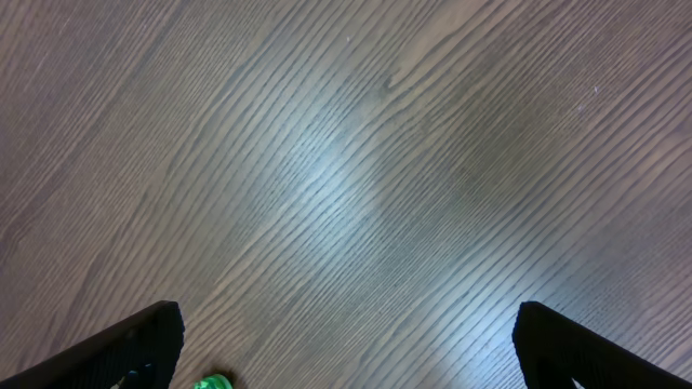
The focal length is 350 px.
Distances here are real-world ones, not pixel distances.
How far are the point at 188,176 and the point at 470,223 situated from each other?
28.7cm

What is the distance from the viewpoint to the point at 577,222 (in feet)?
1.060

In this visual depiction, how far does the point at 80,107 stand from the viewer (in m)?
0.368

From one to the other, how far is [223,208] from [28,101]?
24.3 centimetres

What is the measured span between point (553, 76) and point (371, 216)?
20.7 centimetres

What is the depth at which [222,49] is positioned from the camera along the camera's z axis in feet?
1.123

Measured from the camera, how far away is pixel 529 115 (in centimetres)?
31.7

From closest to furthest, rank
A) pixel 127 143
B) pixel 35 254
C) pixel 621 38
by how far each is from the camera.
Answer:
1. pixel 621 38
2. pixel 127 143
3. pixel 35 254

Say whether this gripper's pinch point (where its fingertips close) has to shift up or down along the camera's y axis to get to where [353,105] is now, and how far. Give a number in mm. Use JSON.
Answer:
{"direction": "up", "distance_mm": 118}

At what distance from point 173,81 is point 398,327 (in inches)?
13.31

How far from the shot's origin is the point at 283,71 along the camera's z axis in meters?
0.338

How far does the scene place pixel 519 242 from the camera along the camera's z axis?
331mm

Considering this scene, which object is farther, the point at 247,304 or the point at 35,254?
the point at 35,254

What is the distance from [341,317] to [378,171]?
15.5 centimetres

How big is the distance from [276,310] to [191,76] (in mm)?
255

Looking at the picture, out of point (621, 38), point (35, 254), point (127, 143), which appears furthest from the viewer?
point (35, 254)

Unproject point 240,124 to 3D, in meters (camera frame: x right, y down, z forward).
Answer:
(-0.102, -0.068, 0.350)

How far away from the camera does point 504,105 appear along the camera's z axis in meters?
0.318

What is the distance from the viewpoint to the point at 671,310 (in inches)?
12.70

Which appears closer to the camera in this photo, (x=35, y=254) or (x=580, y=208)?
(x=580, y=208)

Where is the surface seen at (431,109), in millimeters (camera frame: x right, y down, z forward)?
(83, -78, 327)

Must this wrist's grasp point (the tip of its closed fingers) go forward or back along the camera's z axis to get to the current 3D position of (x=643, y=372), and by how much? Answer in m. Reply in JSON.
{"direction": "back", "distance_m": 0.037}

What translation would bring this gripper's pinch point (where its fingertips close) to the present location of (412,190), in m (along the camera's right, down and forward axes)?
(0.067, -0.037, 0.243)

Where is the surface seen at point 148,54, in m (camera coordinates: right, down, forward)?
(-0.197, -0.140, 0.352)

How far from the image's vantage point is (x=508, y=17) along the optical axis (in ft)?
1.015

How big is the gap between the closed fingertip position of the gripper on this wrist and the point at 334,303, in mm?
278

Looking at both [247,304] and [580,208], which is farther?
[247,304]
